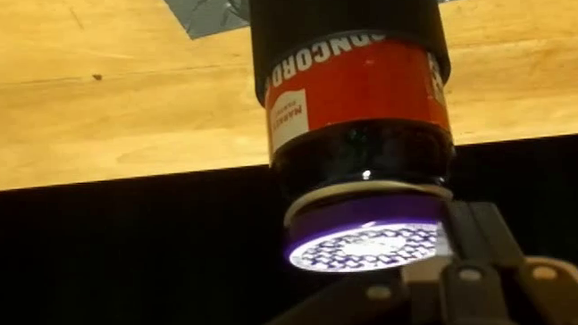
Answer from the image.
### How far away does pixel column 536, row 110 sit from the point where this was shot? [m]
0.466 m

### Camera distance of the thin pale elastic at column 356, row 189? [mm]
215 mm

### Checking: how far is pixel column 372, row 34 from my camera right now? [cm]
23.2 cm

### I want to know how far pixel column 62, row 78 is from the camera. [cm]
38.0 cm

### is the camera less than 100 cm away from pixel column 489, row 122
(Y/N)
Y

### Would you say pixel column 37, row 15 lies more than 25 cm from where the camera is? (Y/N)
Y

